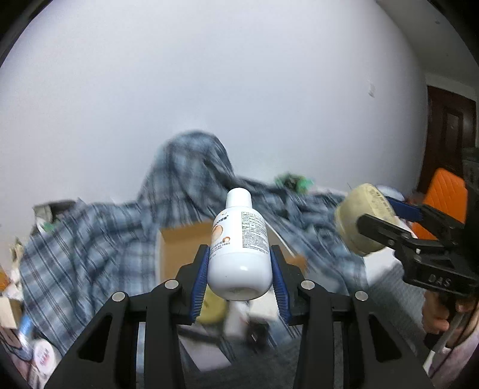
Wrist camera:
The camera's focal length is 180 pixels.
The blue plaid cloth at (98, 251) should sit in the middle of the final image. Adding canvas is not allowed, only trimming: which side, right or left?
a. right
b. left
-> a
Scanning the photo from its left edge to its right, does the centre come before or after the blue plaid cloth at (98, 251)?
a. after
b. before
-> a
